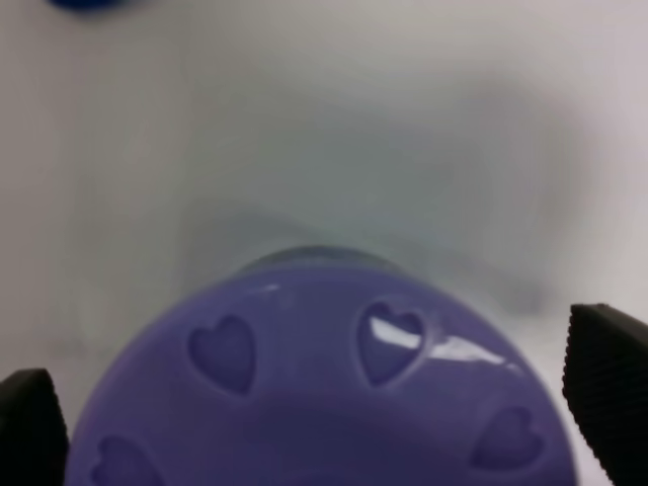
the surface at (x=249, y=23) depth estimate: 13.1cm
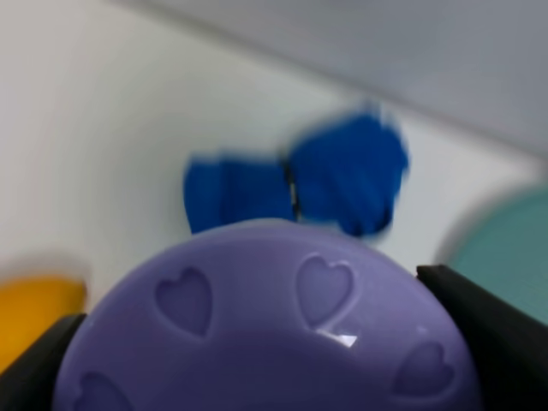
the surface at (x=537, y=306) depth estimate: 34.8cm
